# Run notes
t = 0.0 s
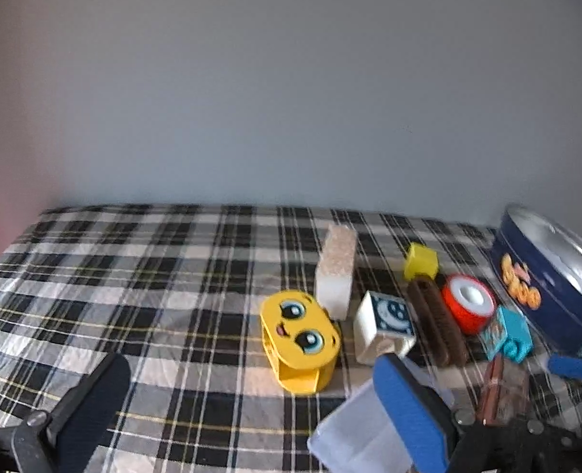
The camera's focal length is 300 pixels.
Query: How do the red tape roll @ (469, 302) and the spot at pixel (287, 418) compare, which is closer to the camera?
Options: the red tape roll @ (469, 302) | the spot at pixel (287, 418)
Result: the spot at pixel (287, 418)
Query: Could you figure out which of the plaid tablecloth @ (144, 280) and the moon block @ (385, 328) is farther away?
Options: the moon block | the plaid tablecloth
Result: the plaid tablecloth
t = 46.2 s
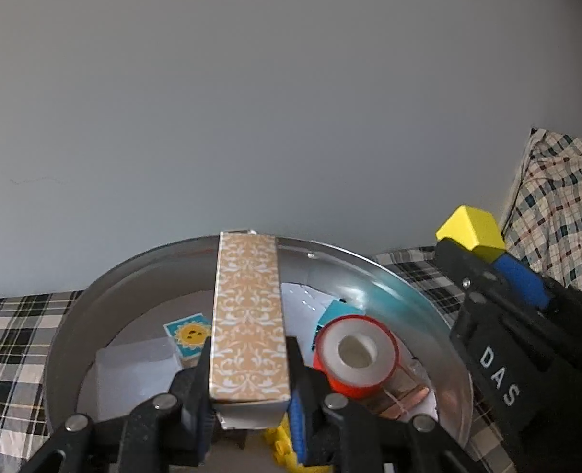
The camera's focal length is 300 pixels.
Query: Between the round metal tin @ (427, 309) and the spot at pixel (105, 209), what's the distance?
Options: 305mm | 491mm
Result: 305mm
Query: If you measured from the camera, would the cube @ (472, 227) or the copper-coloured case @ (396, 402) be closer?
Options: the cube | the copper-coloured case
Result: the cube
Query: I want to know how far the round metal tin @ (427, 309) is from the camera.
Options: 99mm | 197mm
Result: 197mm
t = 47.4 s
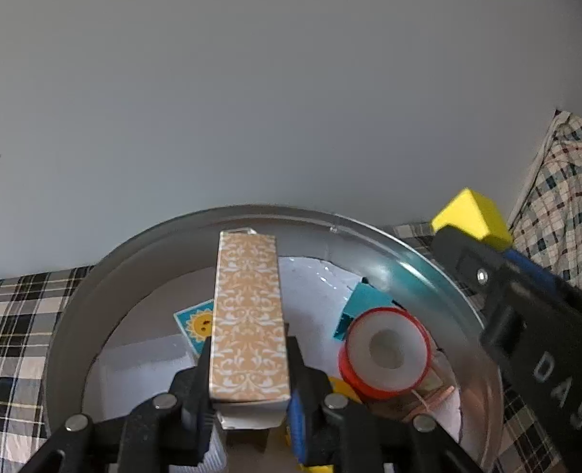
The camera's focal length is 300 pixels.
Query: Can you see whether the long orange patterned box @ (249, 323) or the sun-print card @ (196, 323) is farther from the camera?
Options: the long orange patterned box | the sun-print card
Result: the sun-print card
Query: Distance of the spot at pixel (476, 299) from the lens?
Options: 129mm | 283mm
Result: 283mm
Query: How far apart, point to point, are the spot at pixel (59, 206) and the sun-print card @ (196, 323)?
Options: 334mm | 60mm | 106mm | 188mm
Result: 188mm
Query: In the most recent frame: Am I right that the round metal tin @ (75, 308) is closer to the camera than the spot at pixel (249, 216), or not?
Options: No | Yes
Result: Yes
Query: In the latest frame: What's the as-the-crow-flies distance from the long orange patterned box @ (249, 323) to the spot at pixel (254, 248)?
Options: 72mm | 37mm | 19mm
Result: 37mm
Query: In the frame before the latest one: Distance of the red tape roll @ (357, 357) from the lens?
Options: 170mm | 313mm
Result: 170mm
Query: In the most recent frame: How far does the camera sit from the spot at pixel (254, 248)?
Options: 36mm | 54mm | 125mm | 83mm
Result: 125mm
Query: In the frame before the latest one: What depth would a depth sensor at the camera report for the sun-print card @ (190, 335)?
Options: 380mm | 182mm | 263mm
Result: 182mm
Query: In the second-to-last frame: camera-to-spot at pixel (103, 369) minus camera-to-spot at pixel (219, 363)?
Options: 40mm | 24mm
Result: 40mm
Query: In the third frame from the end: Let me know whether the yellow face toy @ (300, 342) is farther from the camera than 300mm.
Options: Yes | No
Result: No
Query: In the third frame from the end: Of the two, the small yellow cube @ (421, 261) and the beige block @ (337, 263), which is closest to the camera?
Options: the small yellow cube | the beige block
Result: the beige block
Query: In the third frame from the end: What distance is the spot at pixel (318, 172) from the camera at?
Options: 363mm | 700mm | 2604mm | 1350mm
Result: 363mm
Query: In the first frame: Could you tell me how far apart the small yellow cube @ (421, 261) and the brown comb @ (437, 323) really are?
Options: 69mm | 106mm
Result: 69mm
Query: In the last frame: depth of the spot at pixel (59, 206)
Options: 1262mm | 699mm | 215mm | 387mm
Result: 215mm
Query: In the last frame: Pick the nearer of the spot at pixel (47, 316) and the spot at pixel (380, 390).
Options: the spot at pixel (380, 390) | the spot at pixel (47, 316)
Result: the spot at pixel (380, 390)
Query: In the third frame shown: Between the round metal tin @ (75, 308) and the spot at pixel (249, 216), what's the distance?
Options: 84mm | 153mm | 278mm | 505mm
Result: 153mm
